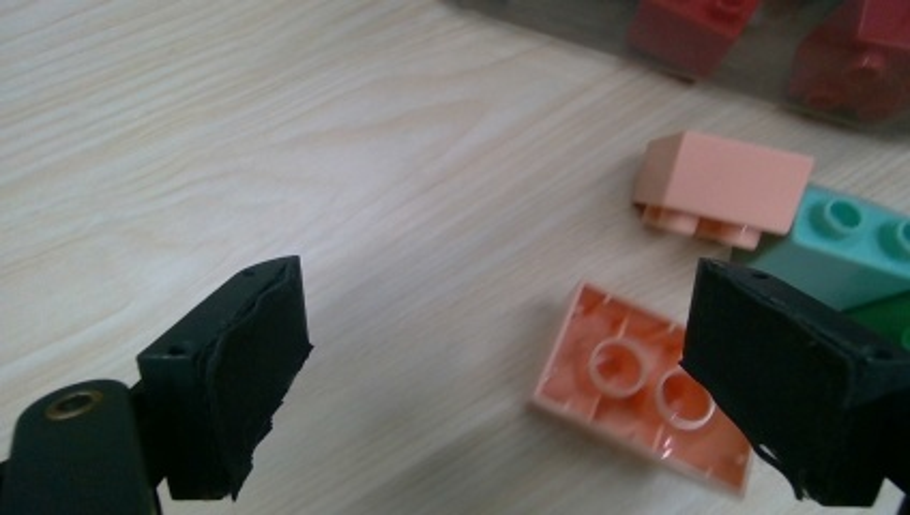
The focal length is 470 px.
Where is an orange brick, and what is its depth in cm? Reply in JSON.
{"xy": [632, 391], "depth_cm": 11.6}
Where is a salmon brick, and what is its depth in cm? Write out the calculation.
Position in the image: (726, 181)
Edges: (710, 237), (731, 141)
Span in the image = √((731 − 710)² + (237 − 141)²) = 98 px
Actual span ≈ 2.5 cm
Distance = focal length × actual span ÷ span in the image = 470 × 2.5 ÷ 98 = 12.0 cm
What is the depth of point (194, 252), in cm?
14.2
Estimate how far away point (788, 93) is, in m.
0.150
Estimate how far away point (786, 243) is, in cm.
11.5
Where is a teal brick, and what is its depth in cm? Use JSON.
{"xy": [848, 245], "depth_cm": 11.2}
